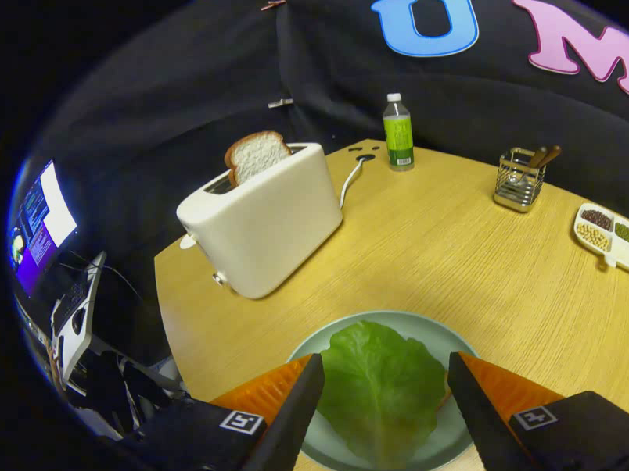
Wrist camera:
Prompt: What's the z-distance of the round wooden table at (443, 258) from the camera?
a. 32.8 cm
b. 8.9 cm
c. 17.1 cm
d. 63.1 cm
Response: a

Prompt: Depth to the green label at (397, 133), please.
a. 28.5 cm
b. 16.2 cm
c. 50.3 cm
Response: c

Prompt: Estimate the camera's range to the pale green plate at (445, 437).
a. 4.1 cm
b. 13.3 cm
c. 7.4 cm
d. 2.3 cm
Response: b

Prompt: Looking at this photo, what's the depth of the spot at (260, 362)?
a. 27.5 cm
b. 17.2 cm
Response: a

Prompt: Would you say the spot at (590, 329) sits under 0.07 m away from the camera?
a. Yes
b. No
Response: b

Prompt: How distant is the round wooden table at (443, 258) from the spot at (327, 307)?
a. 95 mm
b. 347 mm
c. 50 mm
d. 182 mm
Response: d

